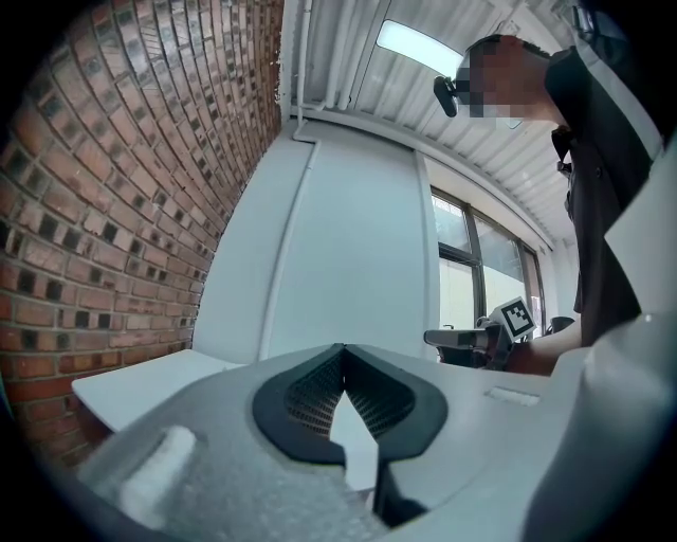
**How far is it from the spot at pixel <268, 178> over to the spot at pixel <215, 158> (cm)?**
Roughly 43.3 cm.

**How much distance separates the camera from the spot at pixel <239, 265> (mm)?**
Roughly 771 mm.

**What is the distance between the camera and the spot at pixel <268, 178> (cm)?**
Roughly 95.3 cm.

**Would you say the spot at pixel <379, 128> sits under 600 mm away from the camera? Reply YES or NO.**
NO.

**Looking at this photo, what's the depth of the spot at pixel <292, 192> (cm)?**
Roughly 95.5 cm.

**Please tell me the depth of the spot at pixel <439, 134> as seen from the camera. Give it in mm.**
Roughly 1290 mm.

